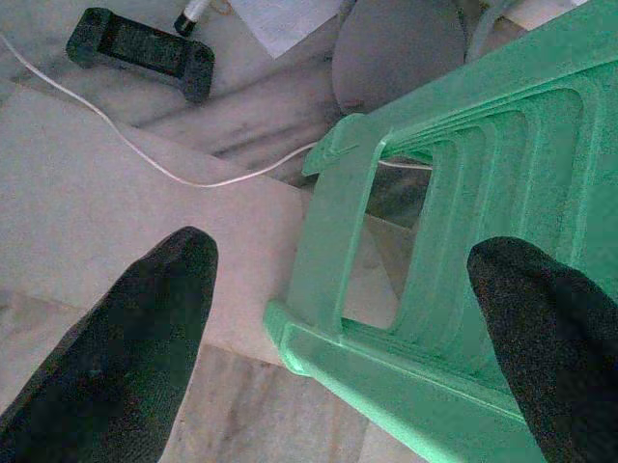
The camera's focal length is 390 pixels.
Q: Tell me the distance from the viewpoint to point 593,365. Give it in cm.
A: 6.0 centimetres
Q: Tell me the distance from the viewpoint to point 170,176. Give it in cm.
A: 64.5 centimetres
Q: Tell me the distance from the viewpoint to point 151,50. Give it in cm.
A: 61.2 centimetres
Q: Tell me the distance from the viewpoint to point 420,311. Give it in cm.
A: 39.2 centimetres
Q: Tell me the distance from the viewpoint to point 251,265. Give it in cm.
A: 67.3 centimetres
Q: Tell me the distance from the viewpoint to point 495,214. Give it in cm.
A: 28.2 centimetres
